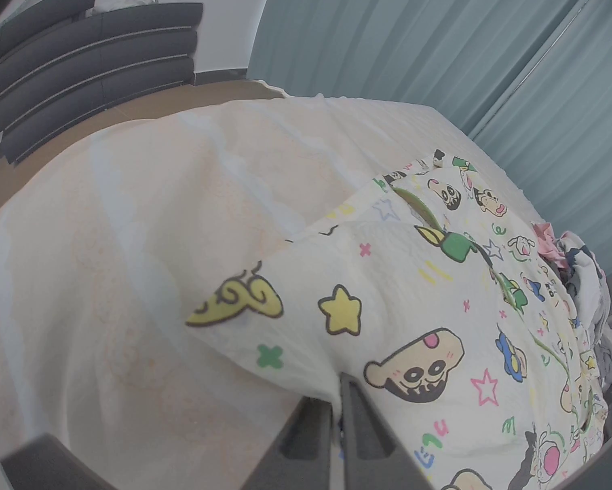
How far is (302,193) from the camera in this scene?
0.130 meters

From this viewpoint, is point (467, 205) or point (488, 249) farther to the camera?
point (467, 205)

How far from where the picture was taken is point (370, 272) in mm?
93

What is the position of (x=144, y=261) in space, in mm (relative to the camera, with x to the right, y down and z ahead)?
(-67, 5, 76)

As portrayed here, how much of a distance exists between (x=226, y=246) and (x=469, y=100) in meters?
1.412

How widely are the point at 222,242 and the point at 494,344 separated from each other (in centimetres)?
17.7

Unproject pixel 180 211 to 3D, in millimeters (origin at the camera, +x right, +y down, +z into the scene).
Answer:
(-62, -17, 97)

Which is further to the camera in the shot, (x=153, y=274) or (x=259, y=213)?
(x=259, y=213)

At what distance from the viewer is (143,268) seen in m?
0.075

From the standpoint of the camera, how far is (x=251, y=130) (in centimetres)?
16.5

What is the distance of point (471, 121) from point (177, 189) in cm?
141.0

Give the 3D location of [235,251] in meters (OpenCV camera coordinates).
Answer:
(-0.031, 0.002, 0.092)

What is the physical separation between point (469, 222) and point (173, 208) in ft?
0.863

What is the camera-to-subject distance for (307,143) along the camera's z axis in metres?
0.175

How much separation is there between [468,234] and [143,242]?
254 mm

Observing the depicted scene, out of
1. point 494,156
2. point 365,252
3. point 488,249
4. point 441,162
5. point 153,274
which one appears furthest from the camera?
point 494,156

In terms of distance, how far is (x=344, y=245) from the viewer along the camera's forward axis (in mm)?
97

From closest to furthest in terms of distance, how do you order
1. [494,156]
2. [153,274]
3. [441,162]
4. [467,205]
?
[153,274] → [467,205] → [441,162] → [494,156]

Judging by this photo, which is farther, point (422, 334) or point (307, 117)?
point (307, 117)

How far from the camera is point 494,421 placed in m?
0.061

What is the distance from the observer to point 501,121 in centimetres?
75.0

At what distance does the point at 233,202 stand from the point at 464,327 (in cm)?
15.0

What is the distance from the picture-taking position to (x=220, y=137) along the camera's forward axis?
0.473ft
